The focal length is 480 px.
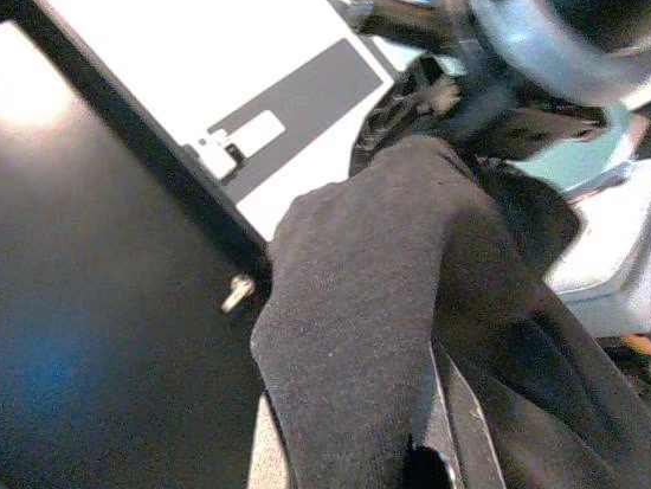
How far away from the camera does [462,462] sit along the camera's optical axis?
61 mm

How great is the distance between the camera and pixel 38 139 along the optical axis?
3.520 ft

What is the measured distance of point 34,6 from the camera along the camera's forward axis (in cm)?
113.5

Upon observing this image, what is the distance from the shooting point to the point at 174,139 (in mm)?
1207

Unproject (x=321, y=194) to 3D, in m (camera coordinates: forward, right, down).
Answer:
(0.115, -0.001, -0.012)

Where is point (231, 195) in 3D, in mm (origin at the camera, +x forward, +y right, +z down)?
(1212, -238, -122)

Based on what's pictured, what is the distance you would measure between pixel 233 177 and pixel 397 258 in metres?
1.194

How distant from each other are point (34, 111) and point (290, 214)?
3.955 feet

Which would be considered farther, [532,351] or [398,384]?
[532,351]

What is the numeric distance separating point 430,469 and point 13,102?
1289 millimetres

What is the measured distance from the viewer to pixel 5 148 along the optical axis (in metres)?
1.043

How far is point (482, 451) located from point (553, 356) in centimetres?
7.8

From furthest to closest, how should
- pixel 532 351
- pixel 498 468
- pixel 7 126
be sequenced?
pixel 7 126, pixel 532 351, pixel 498 468

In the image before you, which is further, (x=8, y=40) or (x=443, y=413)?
(x=8, y=40)

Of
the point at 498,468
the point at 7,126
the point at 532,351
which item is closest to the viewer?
the point at 498,468

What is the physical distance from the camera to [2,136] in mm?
1047

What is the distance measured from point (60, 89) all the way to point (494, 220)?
126.2 centimetres

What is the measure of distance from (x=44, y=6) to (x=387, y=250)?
137.2 cm

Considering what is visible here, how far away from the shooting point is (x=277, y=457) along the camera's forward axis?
0.063 m

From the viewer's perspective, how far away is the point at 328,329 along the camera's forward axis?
0.245 ft

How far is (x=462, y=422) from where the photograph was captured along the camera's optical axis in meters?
0.066

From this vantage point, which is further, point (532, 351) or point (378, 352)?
point (532, 351)

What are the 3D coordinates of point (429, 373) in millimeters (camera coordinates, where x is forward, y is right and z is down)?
(72, 16, 19)
